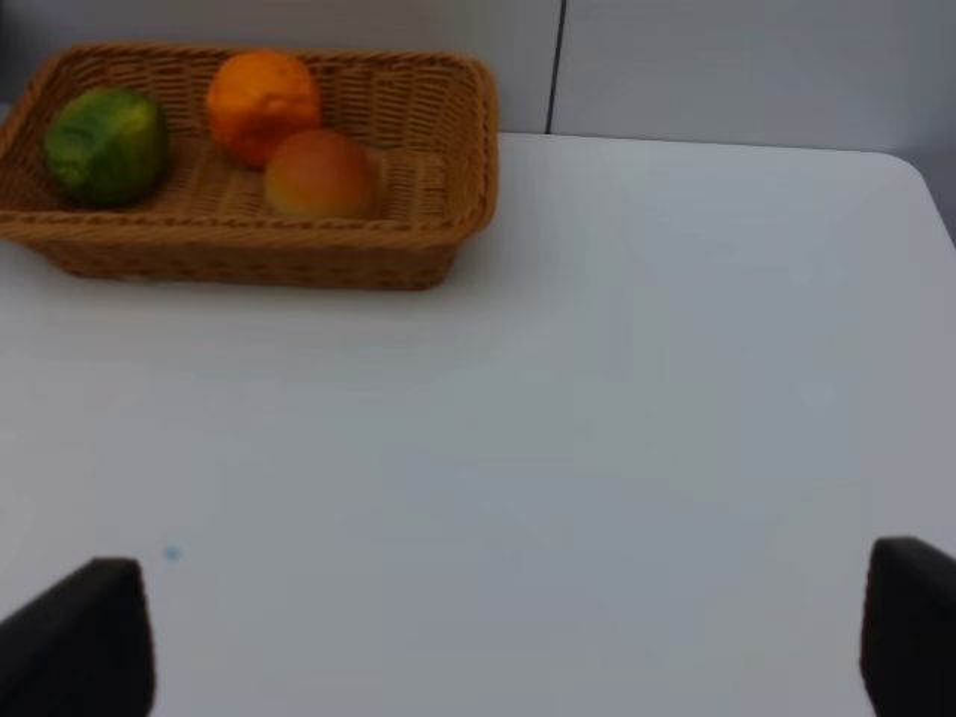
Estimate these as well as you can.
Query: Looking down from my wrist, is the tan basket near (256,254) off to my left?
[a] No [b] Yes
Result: b
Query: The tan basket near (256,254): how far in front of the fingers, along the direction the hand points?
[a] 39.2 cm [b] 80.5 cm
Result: a
